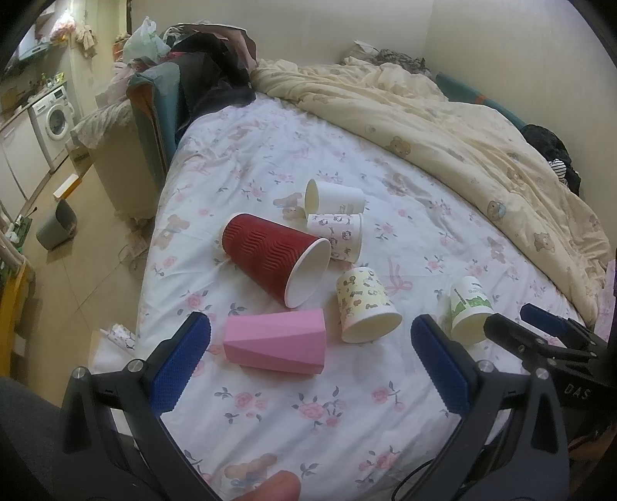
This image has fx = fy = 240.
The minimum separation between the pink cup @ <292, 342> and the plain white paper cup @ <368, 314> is 2.7 cm.
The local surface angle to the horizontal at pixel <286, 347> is 30°.
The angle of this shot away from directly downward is 39°.
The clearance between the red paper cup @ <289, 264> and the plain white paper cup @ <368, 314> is 2.3 cm.
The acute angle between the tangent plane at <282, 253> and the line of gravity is 58°.
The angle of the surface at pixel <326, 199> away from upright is 52°.
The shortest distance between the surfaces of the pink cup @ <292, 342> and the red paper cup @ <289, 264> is 2.0 cm.
